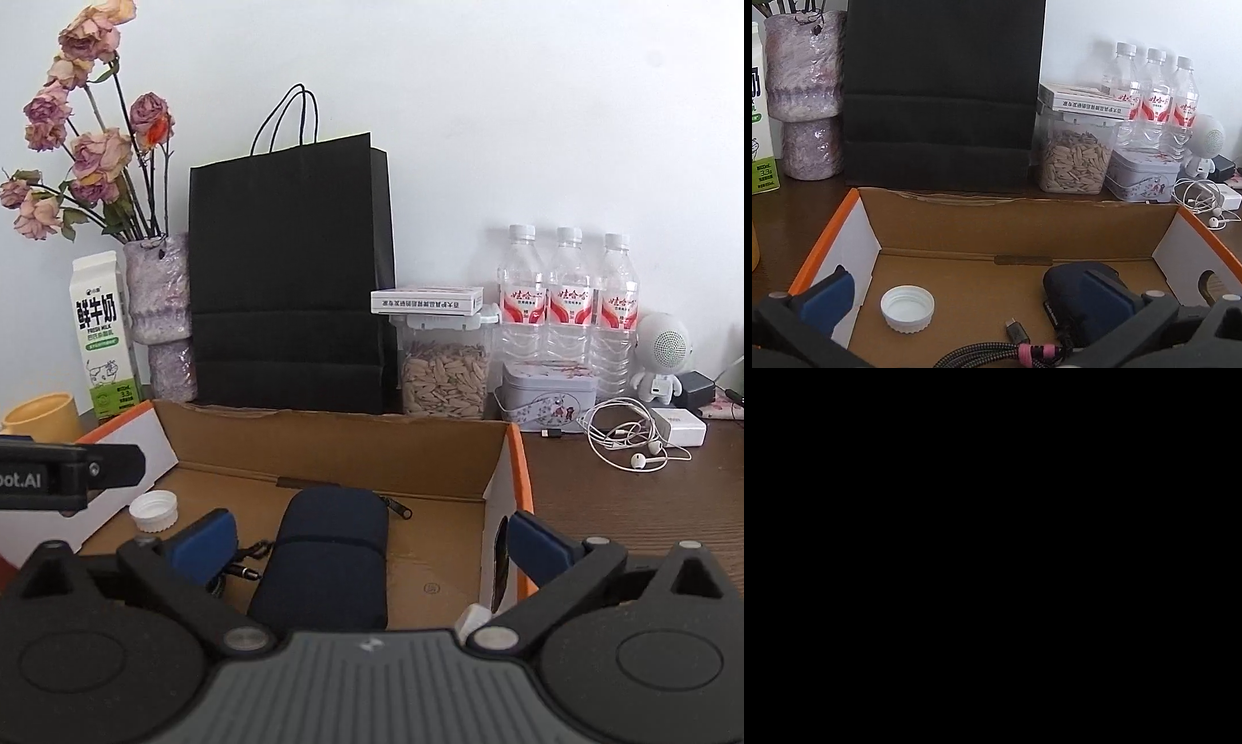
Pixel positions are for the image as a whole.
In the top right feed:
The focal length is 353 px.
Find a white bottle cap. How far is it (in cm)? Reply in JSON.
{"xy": [906, 308], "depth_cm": 25.6}
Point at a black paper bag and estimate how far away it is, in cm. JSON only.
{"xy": [943, 69], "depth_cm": 42.7}
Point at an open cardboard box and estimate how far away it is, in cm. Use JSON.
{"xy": [1017, 221], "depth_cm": 32.3}
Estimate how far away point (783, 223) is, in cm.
37.3
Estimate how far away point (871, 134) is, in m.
0.46
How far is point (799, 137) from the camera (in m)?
0.46
